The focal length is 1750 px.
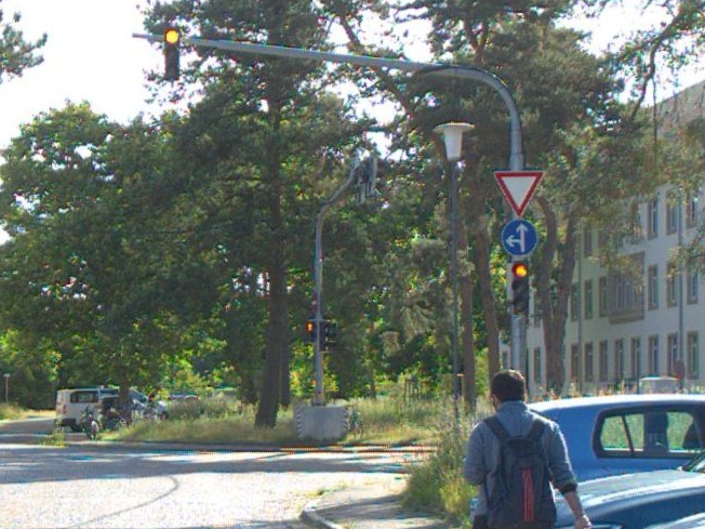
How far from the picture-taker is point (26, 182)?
69.5 metres

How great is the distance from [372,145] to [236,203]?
753cm

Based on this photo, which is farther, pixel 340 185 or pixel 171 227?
pixel 171 227

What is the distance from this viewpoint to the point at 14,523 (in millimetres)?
20524

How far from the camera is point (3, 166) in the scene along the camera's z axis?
73.2 metres

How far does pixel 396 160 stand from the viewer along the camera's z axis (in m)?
50.6

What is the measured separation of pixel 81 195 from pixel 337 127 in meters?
21.9

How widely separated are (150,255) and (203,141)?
4.61 meters

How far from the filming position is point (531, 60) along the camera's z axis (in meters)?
52.9

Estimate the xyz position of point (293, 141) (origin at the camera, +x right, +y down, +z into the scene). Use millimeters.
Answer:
(-1919, -3758, 56441)

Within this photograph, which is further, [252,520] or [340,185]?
[340,185]

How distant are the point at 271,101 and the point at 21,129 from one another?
18.0m

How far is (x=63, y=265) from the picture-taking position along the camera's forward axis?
67592 millimetres

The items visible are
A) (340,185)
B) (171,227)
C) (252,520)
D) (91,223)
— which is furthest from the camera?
(91,223)

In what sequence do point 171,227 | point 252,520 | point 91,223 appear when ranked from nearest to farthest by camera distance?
point 252,520, point 171,227, point 91,223

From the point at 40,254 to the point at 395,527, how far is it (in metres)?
50.6

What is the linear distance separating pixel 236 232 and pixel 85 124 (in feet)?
58.0

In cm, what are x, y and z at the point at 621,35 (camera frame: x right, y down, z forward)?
(479, -391, 3295)

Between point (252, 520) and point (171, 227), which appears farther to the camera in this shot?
point (171, 227)

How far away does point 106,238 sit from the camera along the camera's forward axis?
222 feet

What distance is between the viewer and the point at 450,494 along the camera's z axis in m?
20.8

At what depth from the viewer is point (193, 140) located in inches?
2183

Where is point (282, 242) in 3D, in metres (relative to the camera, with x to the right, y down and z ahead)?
(-2.21, -0.64, 54.99)
